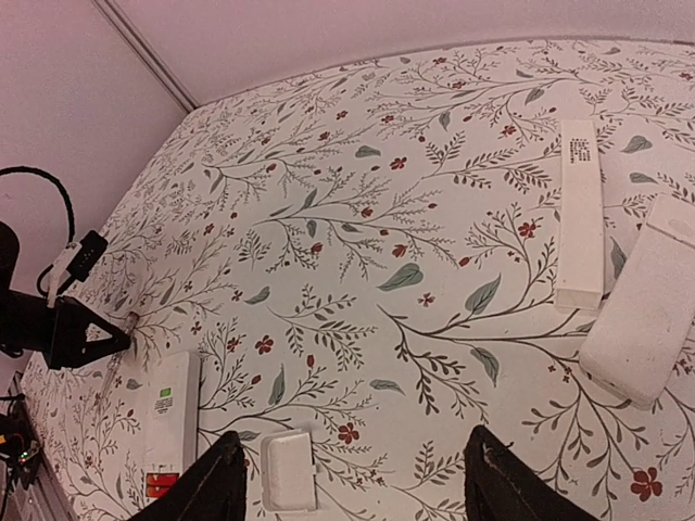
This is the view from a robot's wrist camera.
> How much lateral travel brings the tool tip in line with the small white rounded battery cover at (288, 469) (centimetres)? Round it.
Should be 4 cm to the left.
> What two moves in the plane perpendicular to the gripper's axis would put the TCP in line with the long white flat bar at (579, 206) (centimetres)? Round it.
The gripper should go 15 cm to the right and 3 cm up.
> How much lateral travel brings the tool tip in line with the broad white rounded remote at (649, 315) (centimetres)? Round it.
Should be 16 cm to the right.
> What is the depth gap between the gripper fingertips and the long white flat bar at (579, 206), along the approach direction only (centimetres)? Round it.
It's 13 cm.
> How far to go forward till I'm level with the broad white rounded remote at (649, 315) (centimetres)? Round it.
About 6 cm.
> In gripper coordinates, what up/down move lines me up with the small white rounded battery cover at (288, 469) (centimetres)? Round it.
The gripper should go 13 cm down.
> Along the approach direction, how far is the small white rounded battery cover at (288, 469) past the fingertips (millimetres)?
I'd say 73 mm.
